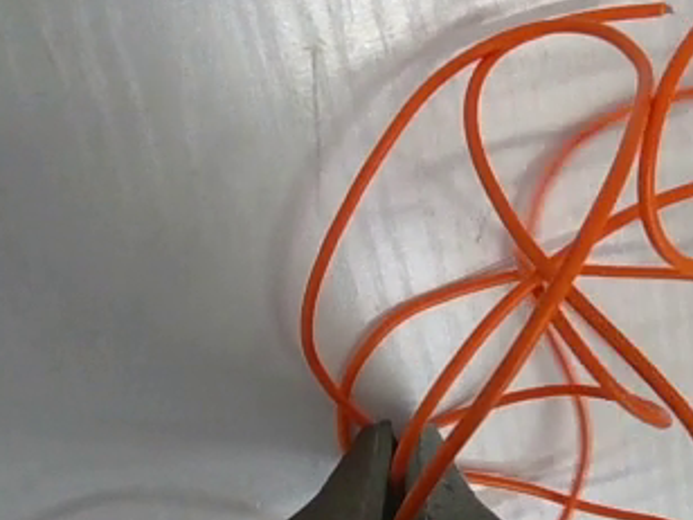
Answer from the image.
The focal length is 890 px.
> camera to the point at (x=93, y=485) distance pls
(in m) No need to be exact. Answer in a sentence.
It's 0.14 m away.
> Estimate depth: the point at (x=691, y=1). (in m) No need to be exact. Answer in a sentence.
The camera is 0.14 m from the point at (x=691, y=1).
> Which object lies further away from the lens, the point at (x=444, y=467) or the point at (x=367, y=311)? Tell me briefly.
The point at (x=367, y=311), by depth.
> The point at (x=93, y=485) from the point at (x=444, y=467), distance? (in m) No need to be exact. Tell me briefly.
Estimated: 0.06 m.
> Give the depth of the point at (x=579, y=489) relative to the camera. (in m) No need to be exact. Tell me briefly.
Roughly 0.16 m from the viewpoint.
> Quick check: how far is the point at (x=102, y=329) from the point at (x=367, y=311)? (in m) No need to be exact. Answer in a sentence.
It's about 0.04 m.
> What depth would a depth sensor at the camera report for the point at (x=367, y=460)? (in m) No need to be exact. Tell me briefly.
Estimated at 0.12 m.
